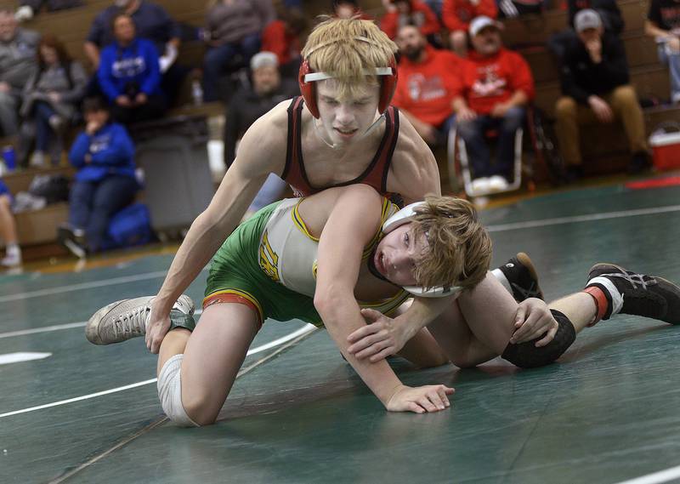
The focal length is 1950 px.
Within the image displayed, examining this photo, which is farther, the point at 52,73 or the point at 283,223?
the point at 52,73

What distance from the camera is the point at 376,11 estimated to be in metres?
18.9

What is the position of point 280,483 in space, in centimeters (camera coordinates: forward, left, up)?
(414, 13, -51)

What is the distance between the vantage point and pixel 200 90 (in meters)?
19.7

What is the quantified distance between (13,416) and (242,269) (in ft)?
2.80

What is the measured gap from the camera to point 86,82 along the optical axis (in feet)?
64.1

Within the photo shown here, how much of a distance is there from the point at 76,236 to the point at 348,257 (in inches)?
483

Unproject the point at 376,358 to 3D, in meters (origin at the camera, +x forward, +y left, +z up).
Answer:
(5.00, -0.09, -0.30)

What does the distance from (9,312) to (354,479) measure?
23.6 feet

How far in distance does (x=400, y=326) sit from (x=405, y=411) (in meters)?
0.26

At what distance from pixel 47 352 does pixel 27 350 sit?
0.25 meters

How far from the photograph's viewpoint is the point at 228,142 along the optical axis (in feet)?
55.0

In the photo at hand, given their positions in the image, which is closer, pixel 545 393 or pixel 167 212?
pixel 545 393

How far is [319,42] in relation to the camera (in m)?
5.08

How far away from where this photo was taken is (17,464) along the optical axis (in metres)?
4.99

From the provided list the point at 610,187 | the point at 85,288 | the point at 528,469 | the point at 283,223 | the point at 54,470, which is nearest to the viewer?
the point at 528,469

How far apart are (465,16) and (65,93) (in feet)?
15.3

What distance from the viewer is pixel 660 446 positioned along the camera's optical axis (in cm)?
389

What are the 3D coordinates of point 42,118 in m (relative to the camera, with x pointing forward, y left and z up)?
(19.79, 3.03, 1.25)

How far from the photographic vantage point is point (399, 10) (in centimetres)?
1672

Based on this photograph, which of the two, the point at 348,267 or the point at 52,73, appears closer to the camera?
the point at 348,267

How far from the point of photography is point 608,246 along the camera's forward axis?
9.23 metres

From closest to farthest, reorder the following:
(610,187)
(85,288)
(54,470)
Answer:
1. (54,470)
2. (85,288)
3. (610,187)
